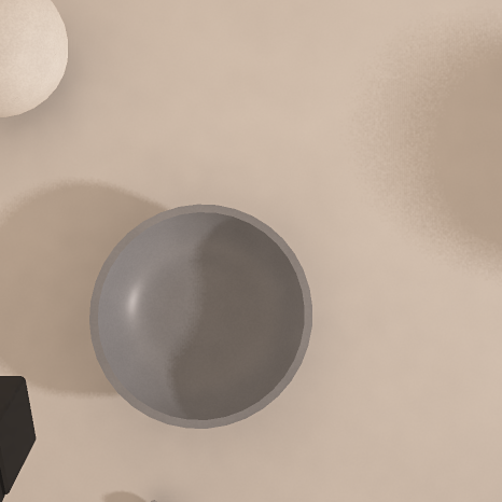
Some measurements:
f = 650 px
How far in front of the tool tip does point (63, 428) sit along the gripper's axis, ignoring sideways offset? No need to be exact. 10 cm
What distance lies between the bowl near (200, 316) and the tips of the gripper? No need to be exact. 13 cm
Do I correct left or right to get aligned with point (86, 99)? Left
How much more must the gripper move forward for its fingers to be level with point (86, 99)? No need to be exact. 16 cm
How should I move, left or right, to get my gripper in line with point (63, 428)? Left
